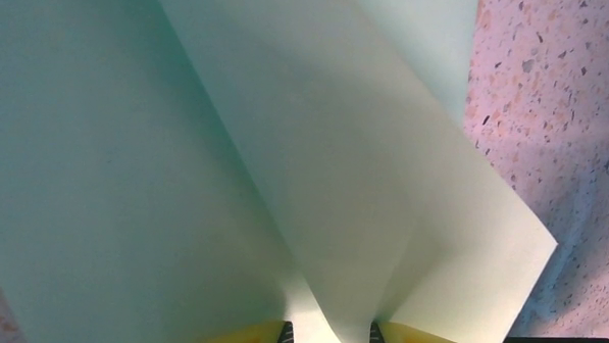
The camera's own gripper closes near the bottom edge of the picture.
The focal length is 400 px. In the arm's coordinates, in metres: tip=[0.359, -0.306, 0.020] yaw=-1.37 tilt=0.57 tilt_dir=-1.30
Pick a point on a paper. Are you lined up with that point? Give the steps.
Paper: pixel (359, 213)
Where the gripper would land: (317, 322)
Gap right in the image: about 0.011 m
Gap up in the image: about 0.027 m
Image right, in the arm's axes = (cos(yaw), sin(yaw)) = (cos(-1.37), sin(-1.37)) = (0.199, -0.980)
Image up, in the arm's axes = (-sin(yaw), cos(yaw)) = (0.980, 0.199)
Move = gap right * image right + gap up * image up = 0.011 * (0.199, -0.980) + 0.027 * (0.980, 0.199) = (0.029, -0.005) m
Goal = tip + move = (0.359, -0.306) + (0.029, -0.005) = (0.388, -0.311) m
Length of the move = sqrt(0.029^2 + (-0.005)^2) = 0.029 m
Lined up (within 0.02 m)? 0.029 >= 0.02, so no
